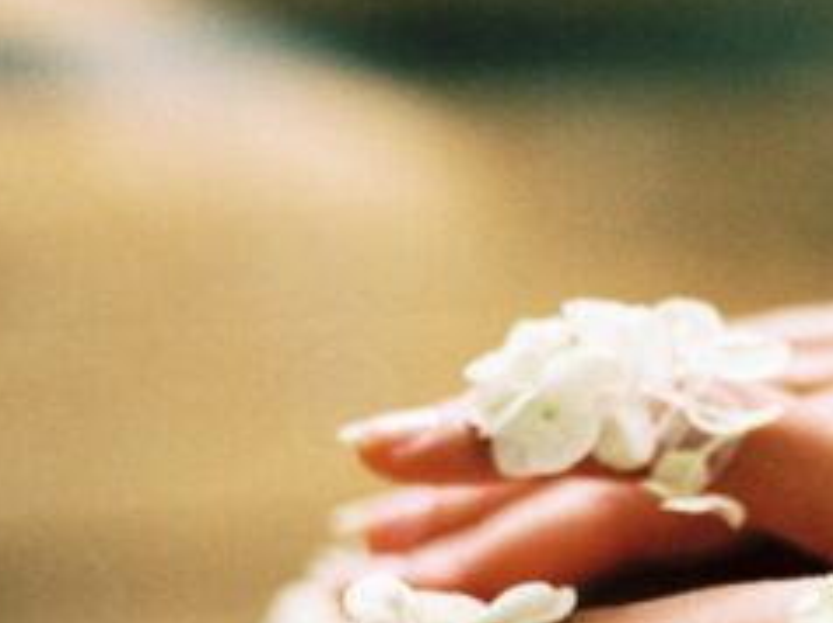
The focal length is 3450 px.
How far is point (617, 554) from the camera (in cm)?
64.1
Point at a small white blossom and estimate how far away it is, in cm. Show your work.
Location: (624, 393)
Edge pixels: (467, 393), (775, 407)
Apparent span = sqrt((775 - 467)^2 + (407 - 393)^2) = 308 px
True span ≈ 5.7 cm
Depth = focal length * true span / apparent span = 3450 * 5.7 / 308 = 63.8 cm
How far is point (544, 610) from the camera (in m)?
0.62
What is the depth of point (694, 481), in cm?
63.9
